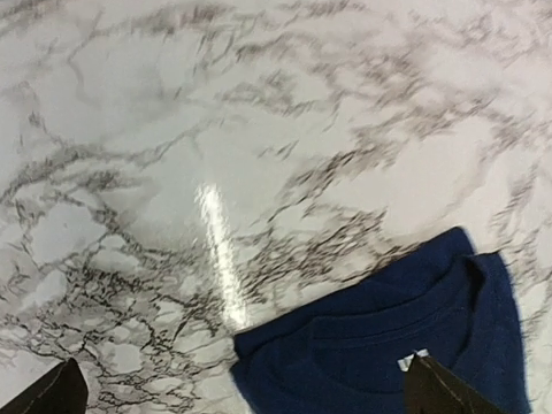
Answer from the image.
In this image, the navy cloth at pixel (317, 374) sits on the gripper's right.
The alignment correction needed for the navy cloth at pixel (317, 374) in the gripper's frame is 5 cm right and 13 cm down.
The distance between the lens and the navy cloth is 24 cm.
